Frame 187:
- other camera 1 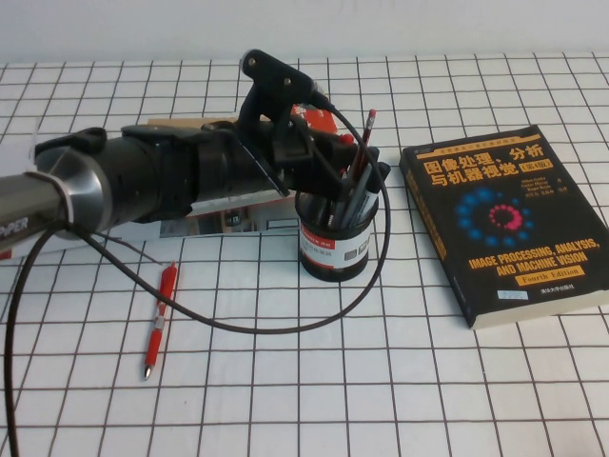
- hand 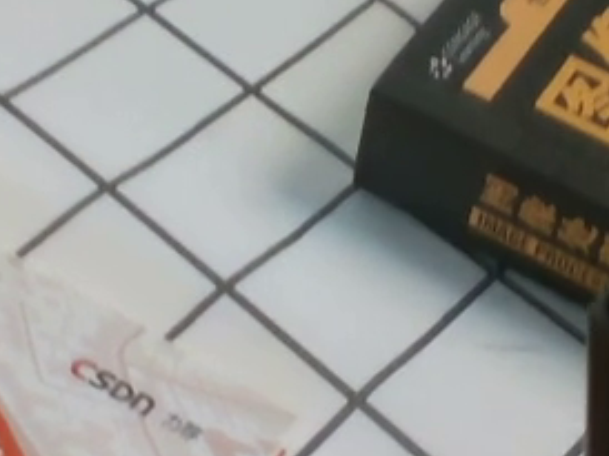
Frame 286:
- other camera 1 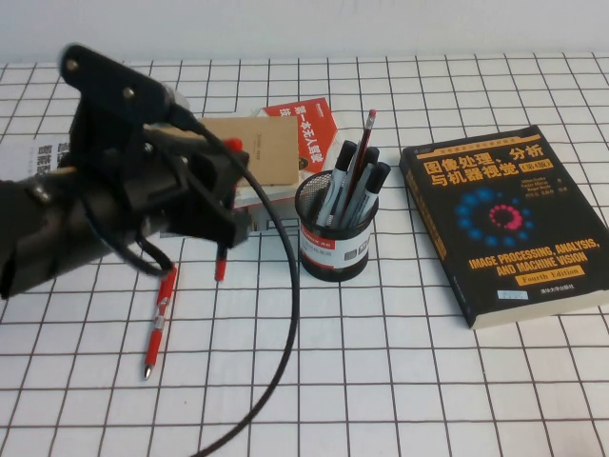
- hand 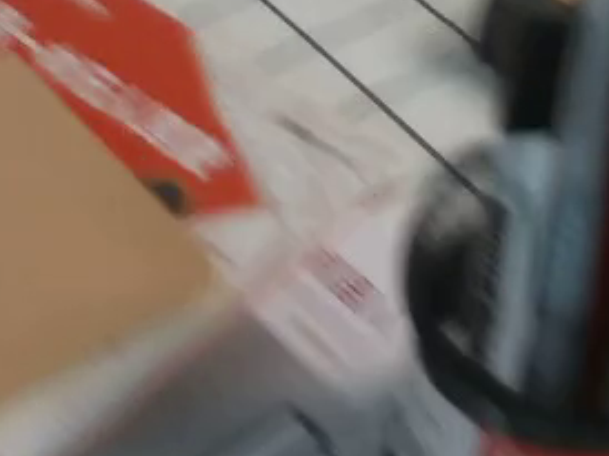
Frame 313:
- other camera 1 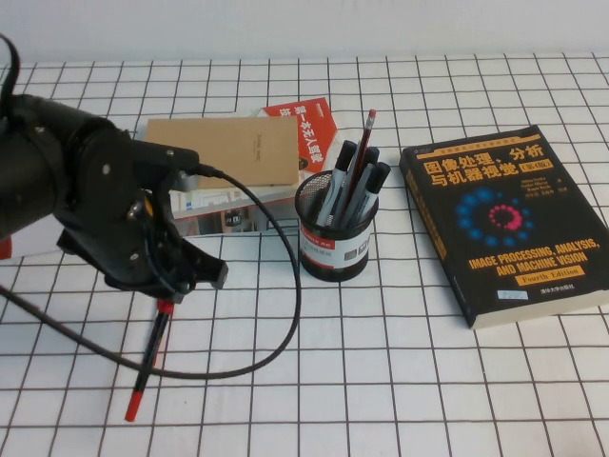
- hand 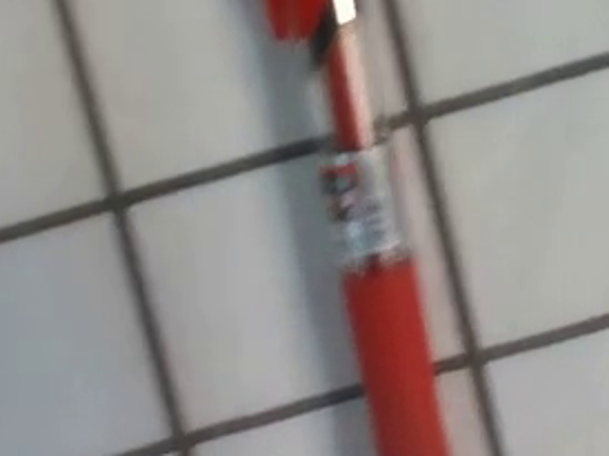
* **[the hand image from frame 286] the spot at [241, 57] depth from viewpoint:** 45.1 cm
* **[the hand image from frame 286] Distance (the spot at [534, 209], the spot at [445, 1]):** 21.5 cm
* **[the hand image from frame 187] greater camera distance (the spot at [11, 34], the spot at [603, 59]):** the spot at [11, 34]
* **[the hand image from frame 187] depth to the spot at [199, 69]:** 33.8 cm
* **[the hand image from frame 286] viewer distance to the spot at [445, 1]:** 49.6 cm
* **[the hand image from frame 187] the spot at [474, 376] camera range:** 28.5 cm
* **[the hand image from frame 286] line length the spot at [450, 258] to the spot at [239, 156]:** 12.3 cm
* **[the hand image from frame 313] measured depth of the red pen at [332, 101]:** 20.9 cm
